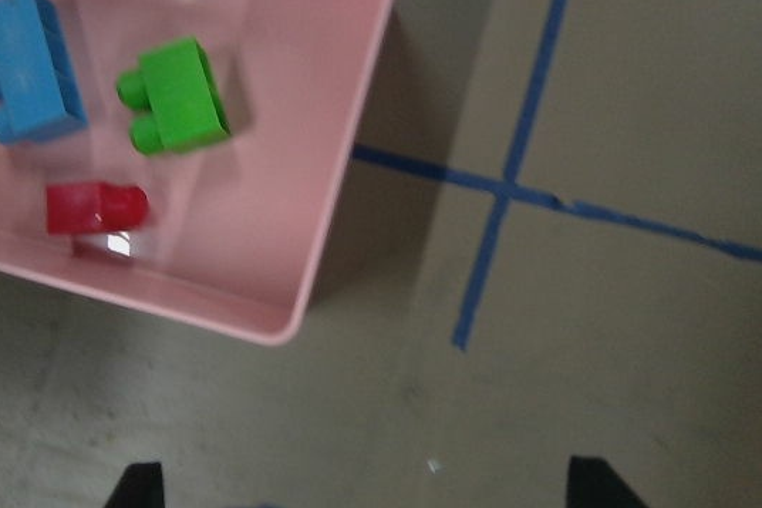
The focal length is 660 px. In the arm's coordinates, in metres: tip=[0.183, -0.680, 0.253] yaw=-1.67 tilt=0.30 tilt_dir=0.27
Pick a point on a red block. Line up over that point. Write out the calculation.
Red block: at (87, 207)
Spot straight below the gripper: (382, 397)
Error right in the image ≈ -0.174 m
Error up in the image ≈ 0.118 m
Image right, in the arm's axes = (cos(yaw), sin(yaw)) = (cos(-1.67), sin(-1.67)) = (-0.099, -0.995)
Image up, in the arm's axes = (-sin(yaw), cos(yaw)) = (0.995, -0.099)
Move = error right × image right + error up × image up = -0.174 × (-0.099, -0.995) + 0.118 × (0.995, -0.099) = (0.135, 0.161) m
Target = tip + move = (0.183, -0.680) + (0.135, 0.161) = (0.318, -0.519) m
Distance to move = √(0.135² + 0.161²) = 0.210 m
Lined up already (within 0.02 m)? 0.210 ≥ 0.02, so no
